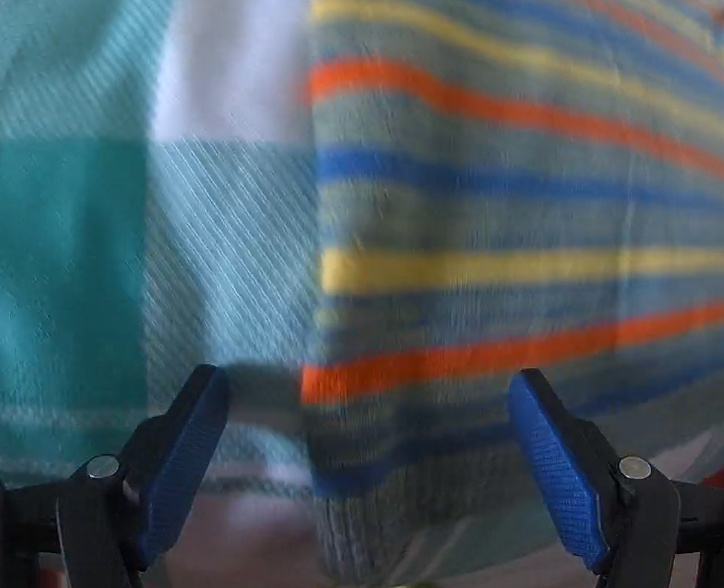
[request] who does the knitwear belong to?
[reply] Can't tell who owns it from a photo.
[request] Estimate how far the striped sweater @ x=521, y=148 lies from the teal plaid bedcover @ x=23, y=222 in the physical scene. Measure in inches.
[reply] 5.7 inches
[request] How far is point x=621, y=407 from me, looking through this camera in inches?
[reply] 5.4 inches
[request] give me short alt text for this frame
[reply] Open gripper above striped knitwear on checked fabric
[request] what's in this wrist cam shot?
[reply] A gripper with two blue-padded fingers is over a striped knit garment lying on a teal and white checked cloth.
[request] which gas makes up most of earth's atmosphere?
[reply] Nitrogen
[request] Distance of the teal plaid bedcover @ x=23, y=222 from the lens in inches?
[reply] 3.7 inches
